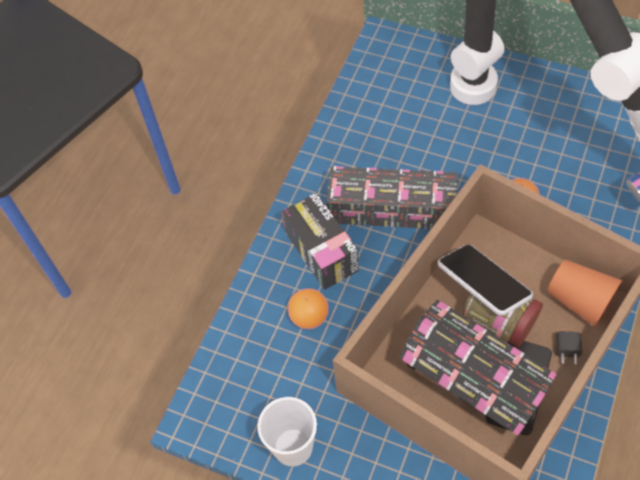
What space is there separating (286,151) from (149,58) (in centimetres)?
53.0

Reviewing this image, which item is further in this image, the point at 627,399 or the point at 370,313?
the point at 627,399

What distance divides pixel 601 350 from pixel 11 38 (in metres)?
1.436

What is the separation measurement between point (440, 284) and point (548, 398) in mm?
243

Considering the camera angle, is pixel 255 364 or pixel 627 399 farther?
pixel 627 399

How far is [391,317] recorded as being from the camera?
1341 mm

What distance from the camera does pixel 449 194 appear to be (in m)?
1.427

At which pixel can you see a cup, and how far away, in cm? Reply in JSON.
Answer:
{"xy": [288, 430], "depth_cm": 130.3}

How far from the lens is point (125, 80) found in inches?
73.94

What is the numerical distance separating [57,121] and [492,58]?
89.7cm

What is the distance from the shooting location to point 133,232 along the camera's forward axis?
2.228 m

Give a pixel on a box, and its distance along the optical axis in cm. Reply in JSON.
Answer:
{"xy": [389, 196], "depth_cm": 143.2}

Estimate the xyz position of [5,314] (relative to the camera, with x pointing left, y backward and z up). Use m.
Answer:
(0.756, -2.129, -0.179)

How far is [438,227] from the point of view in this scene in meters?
1.332

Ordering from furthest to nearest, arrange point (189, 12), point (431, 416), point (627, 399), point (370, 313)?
point (189, 12) > point (627, 399) > point (370, 313) > point (431, 416)

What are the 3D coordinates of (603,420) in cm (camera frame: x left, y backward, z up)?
(-41.2, -128.7, -26.2)

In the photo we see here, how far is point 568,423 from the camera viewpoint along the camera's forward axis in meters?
1.288

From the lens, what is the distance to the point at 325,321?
4.580 ft

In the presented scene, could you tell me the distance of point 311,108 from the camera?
94.45 inches
